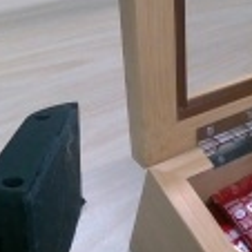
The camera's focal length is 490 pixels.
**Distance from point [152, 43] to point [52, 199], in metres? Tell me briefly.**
Looks like 0.113 metres.

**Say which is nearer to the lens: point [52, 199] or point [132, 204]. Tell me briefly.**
point [52, 199]

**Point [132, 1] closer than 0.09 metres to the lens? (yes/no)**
no

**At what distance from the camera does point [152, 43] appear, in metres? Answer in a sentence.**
It's about 0.184 metres away.

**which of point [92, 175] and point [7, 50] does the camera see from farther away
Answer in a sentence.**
Point [7, 50] is further.

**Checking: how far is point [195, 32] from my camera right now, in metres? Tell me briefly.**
About 0.201 metres from the camera.

